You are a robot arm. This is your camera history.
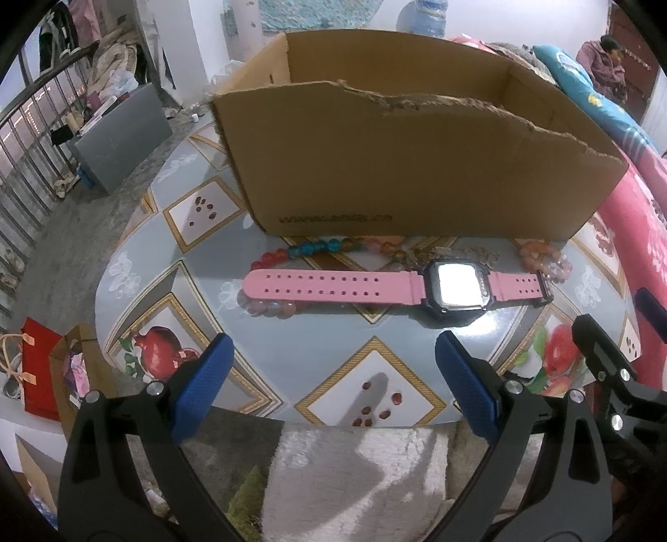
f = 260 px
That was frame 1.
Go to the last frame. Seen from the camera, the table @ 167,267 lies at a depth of 17.7 cm.
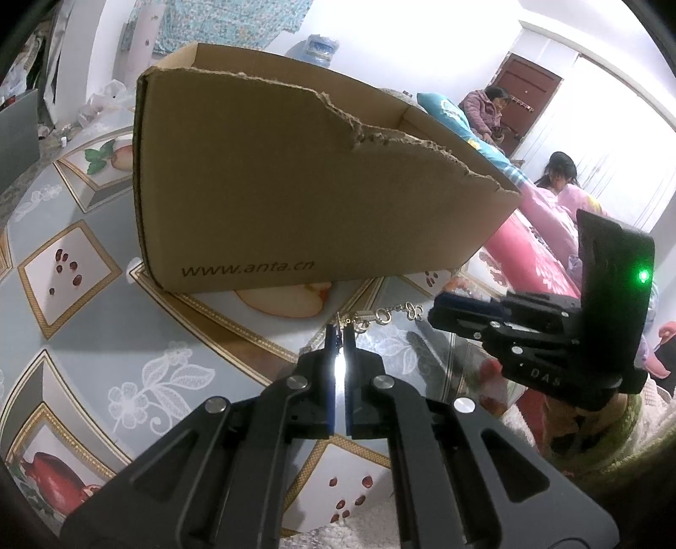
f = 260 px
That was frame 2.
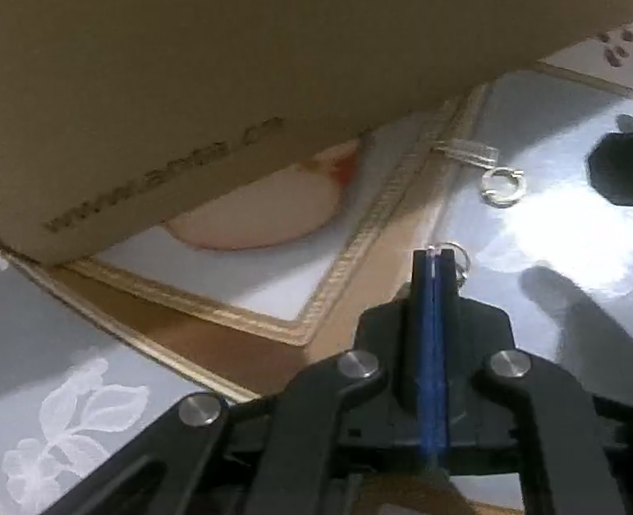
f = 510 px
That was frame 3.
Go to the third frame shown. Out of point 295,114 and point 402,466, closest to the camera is point 402,466.
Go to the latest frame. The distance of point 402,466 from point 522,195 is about 9.3 cm.
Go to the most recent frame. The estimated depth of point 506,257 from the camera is 13.1 cm.
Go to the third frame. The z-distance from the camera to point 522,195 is 13.8 cm.
